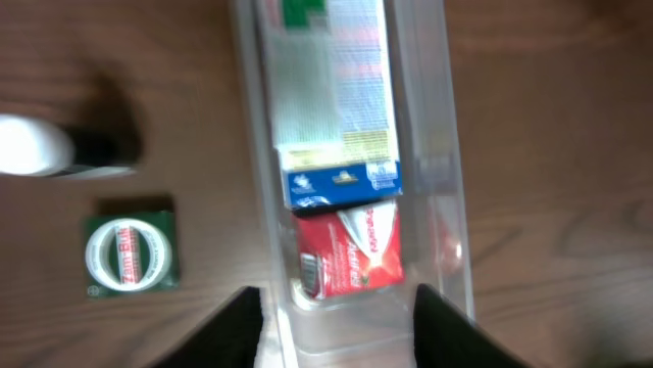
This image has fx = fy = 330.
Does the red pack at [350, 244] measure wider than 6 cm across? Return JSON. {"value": true}
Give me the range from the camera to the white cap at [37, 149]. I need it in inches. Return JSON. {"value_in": 6.5}
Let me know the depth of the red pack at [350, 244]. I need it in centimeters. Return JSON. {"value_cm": 26.9}
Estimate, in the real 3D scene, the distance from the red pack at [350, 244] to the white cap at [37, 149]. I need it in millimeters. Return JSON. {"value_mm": 206}
